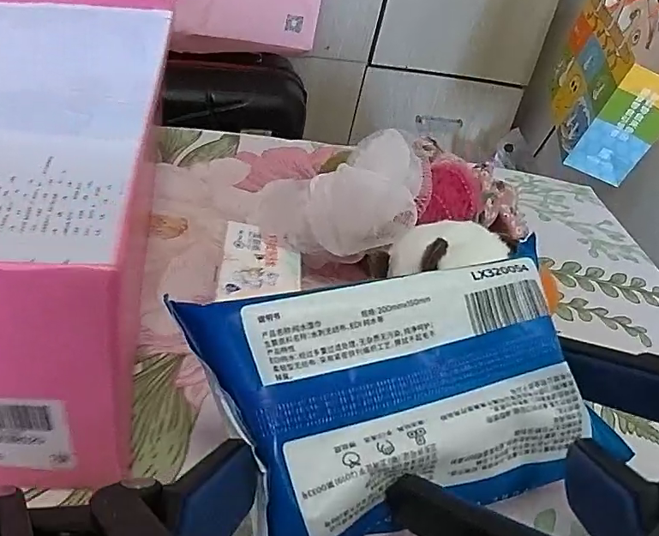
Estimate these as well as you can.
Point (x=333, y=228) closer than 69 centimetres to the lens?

yes

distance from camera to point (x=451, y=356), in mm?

174

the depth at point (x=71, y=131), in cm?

42.7

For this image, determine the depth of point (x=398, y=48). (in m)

1.141

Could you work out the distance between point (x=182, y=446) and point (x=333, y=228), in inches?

5.3

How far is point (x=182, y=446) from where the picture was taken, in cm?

25.8

